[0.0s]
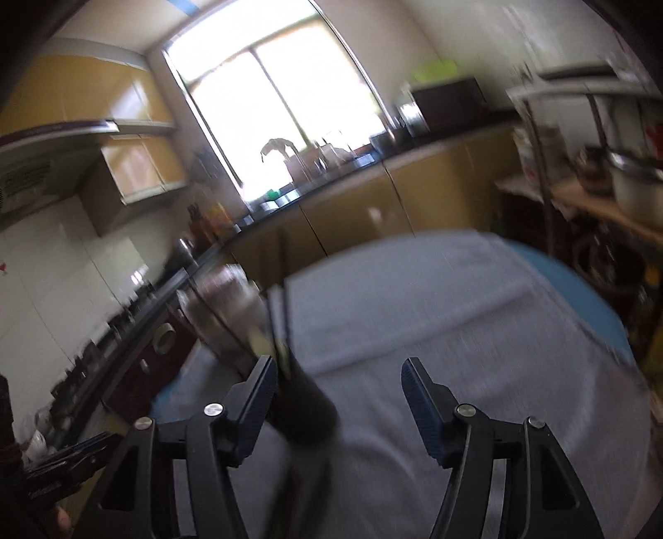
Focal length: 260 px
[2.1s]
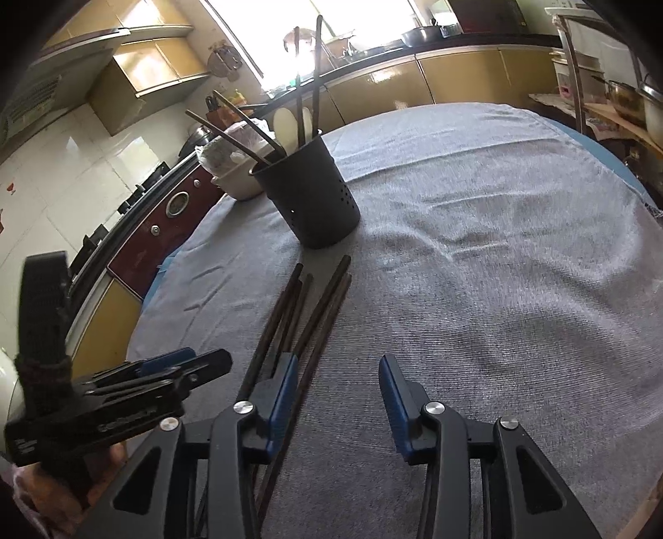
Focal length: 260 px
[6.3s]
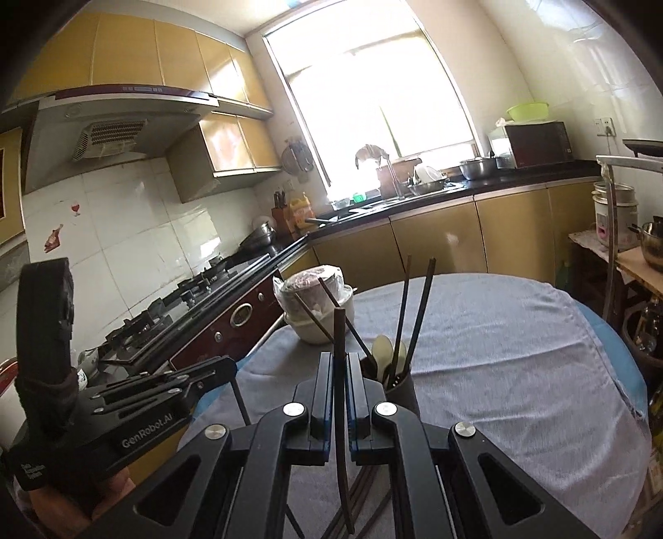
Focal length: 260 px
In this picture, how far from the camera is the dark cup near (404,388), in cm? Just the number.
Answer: 27.3
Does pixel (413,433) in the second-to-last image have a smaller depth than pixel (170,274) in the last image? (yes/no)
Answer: yes
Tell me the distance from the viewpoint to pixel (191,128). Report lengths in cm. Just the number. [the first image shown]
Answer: 131.4
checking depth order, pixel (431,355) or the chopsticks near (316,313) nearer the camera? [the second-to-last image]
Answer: pixel (431,355)
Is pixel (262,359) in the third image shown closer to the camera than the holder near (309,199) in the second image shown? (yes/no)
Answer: no
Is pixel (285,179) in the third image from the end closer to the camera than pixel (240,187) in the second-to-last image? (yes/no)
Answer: no
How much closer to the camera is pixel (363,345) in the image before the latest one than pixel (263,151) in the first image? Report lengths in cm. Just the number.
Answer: 108.1
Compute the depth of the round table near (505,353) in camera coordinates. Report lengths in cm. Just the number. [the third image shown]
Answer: 35.0
